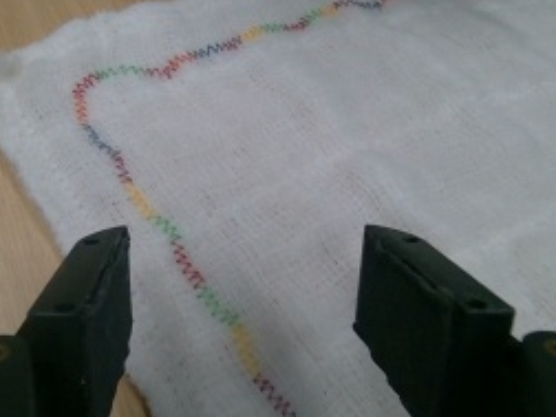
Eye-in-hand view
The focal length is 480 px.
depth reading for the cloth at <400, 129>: 176 mm.
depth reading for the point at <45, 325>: 62 mm.
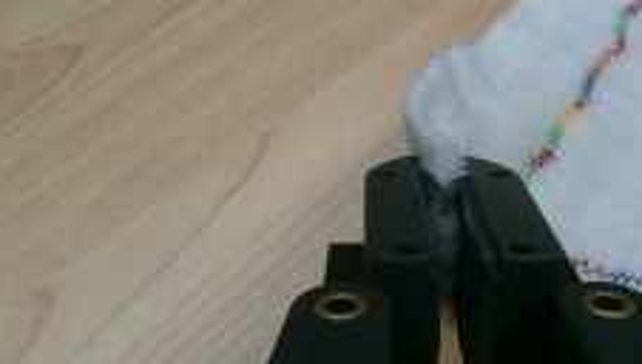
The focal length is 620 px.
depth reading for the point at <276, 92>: 176 mm.
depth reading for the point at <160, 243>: 151 mm.
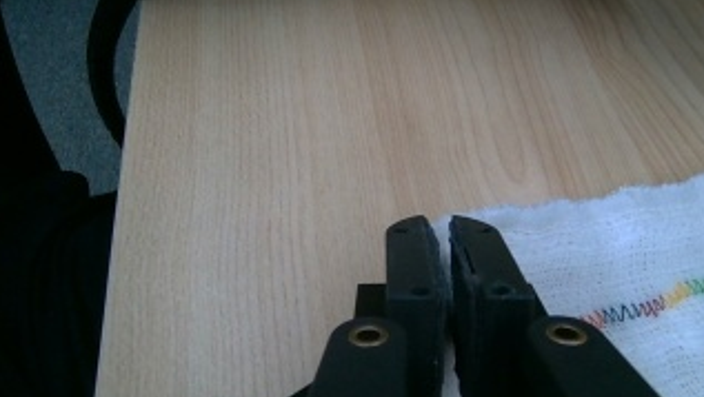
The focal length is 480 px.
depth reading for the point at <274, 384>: 123 mm.
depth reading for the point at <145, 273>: 140 mm.
